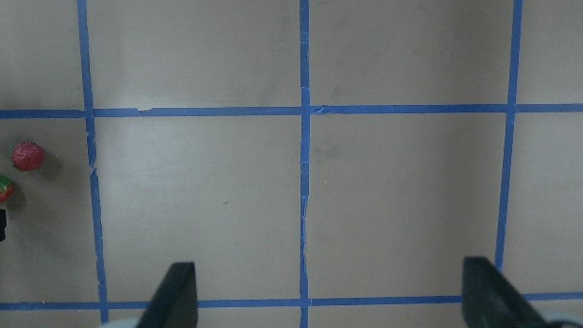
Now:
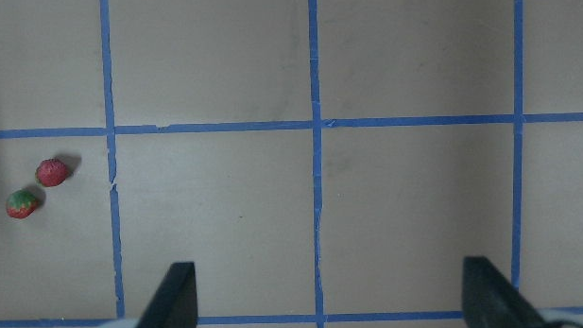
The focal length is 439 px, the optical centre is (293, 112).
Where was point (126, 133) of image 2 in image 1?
[105, 116]
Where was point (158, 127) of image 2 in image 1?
[139, 110]
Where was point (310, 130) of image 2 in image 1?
[298, 117]
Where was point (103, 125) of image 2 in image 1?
[81, 107]
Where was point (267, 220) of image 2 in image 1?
[253, 207]
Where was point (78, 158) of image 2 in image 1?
[56, 141]
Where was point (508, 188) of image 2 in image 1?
[497, 178]
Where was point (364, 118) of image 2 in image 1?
[354, 105]
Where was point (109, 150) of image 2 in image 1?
[88, 134]
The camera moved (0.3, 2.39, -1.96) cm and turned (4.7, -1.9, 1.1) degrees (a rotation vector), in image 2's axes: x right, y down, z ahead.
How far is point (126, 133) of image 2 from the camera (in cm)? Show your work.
In image 1: (105, 116)
Lens distortion: small
Corrected for the turn = (105, 116) rotated by (-4.7, 1.9, -1.1) degrees = (122, 155)
Disparity in y = 155 - 133 = 22 px
Pixels from centre = 155 - 112 = 43 px
Depth = (focal length * move down - pixels from centre * move ahead) / disparity = (439 * 2.39 - 43 * (-1.96)) / 22 = (1049.21 - (-84.28)) / 22 = 1133.49 / 22 = 51.5 cm
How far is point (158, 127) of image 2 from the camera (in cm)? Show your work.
In image 1: (139, 110)
Lens distortion: small
Corrected for the turn = (139, 110) rotated by (-4.7, 1.9, -1.1) degrees = (155, 149)
Disparity in y = 149 - 127 = 22 px
Pixels from centre = 149 - 112 = 37 px
Depth = (focal length * move down - pixels from centre * move ahead) / disparity = (439 * 2.39 - 37 * (-1.96)) / 22 = (1049.21 - (-72.52)) / 22 = 1121.73 / 22 = 51.0 cm
